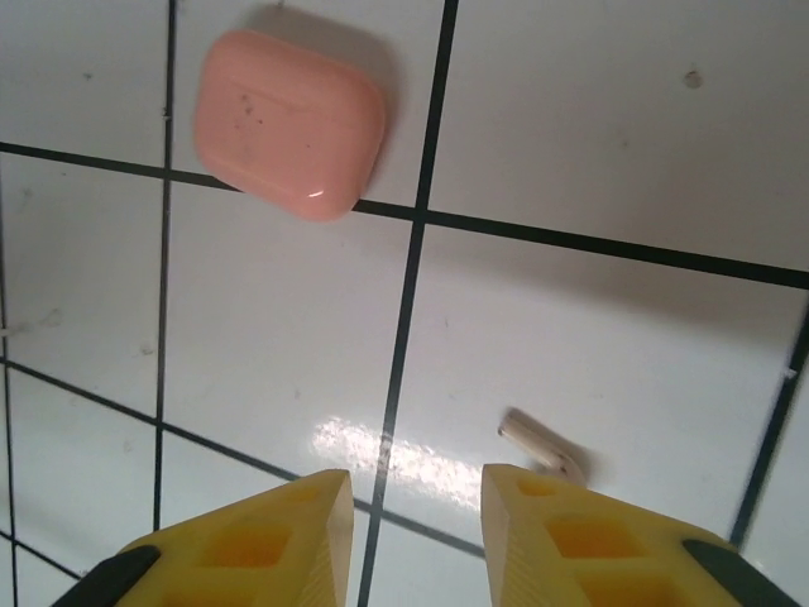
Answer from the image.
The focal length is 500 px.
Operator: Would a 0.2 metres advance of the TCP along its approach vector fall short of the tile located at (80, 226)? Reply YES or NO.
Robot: NO
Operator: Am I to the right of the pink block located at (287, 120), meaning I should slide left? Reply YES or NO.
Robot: YES
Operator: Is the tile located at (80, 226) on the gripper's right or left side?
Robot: left
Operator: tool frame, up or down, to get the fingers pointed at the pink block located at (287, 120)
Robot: up
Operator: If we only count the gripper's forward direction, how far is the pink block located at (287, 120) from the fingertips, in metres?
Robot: about 0.076 metres
